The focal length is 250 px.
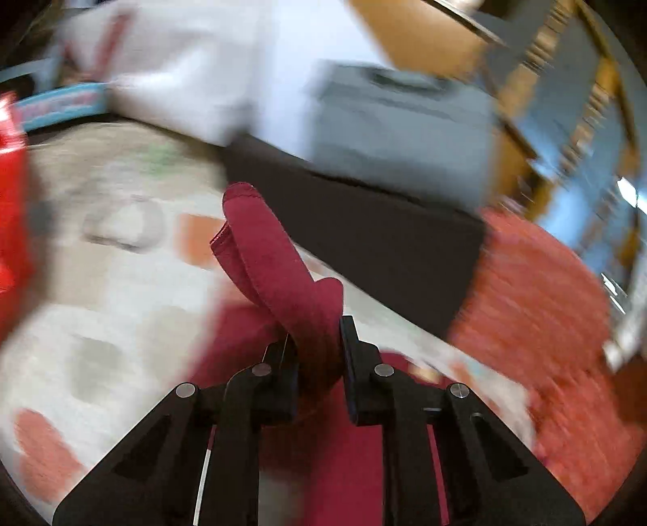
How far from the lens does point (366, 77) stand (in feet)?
1.219

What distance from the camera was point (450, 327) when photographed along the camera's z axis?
0.494 m

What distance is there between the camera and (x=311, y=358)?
0.095 meters

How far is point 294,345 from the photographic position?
95 mm

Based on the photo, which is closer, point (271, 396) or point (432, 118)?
point (271, 396)

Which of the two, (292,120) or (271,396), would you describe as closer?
(271,396)

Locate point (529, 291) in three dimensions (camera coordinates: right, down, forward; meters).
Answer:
(0.448, 0.055, 0.394)

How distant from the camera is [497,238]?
14.78 inches

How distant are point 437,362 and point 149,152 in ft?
2.228

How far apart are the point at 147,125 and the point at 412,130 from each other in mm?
488

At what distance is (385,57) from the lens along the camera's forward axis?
37.4 centimetres

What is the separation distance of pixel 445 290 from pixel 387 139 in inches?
12.12

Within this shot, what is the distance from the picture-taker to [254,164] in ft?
1.482

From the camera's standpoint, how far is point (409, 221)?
42.4 cm

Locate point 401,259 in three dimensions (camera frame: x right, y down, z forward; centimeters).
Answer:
(15.3, -1.2, 45.3)

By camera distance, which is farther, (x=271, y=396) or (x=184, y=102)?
(x=184, y=102)

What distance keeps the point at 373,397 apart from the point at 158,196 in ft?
1.351
